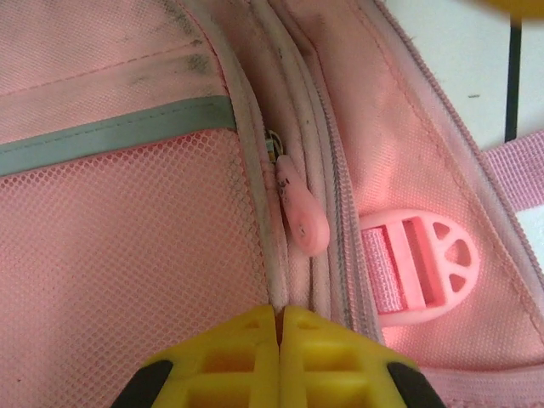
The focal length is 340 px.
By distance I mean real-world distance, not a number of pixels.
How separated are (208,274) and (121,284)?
2.8 cm

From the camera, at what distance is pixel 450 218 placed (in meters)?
0.10

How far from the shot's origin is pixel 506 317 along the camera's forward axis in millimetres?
87

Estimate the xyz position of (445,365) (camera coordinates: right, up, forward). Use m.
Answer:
(0.049, -0.044, 0.093)

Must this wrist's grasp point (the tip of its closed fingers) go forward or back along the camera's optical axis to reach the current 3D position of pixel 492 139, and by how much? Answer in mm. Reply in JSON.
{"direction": "forward", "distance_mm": 36}

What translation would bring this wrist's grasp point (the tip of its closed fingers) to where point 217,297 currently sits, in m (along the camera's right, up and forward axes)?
(-0.016, 0.008, 0.001)

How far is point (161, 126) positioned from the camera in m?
0.10

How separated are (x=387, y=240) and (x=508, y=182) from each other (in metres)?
0.06

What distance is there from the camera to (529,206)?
0.391 ft

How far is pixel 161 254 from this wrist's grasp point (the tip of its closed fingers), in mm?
39

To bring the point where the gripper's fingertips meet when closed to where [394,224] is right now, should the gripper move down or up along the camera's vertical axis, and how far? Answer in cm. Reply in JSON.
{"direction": "up", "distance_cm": 2.9}

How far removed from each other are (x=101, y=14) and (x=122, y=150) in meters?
0.05

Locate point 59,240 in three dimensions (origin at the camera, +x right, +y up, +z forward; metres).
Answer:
(-0.066, -0.011, 0.105)

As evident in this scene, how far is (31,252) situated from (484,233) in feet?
0.45

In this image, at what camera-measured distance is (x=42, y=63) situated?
0.360 feet

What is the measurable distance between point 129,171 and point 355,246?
70mm

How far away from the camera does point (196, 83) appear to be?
9.6cm

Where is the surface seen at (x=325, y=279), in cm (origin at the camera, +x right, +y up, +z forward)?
(1.5, -2.0, 9.0)

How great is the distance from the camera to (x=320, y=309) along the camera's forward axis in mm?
89

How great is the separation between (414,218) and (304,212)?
0.115ft

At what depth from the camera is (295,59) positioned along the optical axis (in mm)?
100

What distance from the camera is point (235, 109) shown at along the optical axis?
93 mm
